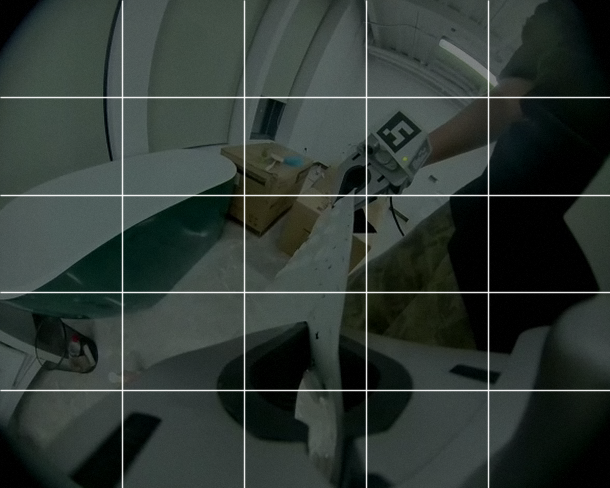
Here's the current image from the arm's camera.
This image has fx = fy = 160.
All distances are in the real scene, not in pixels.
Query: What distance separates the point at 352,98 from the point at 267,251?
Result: around 10.1 feet
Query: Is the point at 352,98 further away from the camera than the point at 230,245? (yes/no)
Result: yes
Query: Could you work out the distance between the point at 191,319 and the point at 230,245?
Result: around 1.9 feet
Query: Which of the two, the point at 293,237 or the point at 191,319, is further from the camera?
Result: the point at 293,237
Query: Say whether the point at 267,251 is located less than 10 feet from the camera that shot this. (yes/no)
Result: yes
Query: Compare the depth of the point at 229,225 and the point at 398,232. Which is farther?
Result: the point at 398,232
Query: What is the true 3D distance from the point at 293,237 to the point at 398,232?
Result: around 7.7 feet
